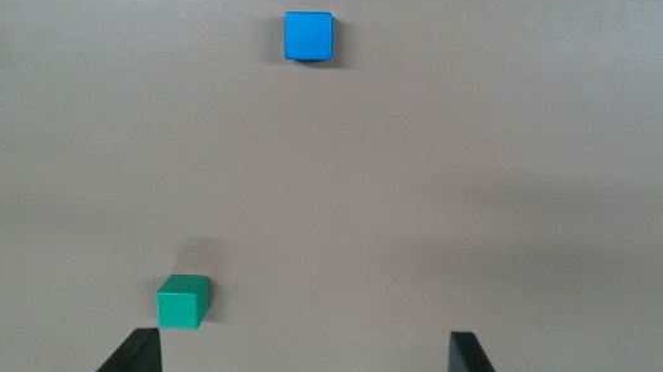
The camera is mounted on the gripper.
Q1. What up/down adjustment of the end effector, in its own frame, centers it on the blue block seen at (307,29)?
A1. Up 0.161 m

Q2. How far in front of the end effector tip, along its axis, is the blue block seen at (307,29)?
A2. 0.375 m

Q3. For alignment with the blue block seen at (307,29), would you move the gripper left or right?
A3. Left

